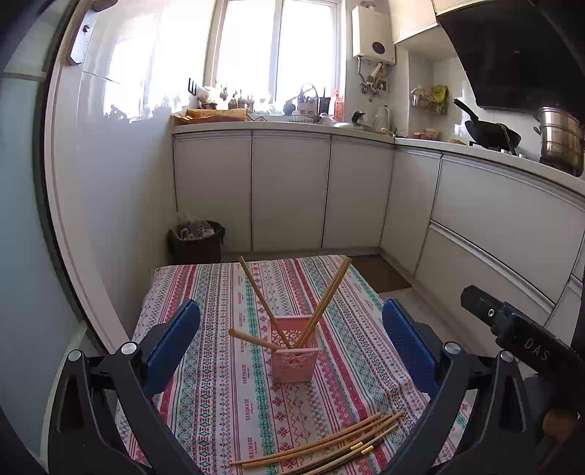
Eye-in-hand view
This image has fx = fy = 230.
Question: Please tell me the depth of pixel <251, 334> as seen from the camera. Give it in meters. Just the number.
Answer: 0.425

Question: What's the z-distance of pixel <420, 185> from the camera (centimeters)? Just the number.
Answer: 96.9

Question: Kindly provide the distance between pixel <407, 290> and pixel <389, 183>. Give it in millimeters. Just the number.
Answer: 620

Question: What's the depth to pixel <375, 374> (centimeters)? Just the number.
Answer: 33.8

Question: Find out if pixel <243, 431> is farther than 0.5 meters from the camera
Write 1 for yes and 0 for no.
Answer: 0

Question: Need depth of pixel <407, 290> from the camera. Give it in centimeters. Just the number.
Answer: 108.1

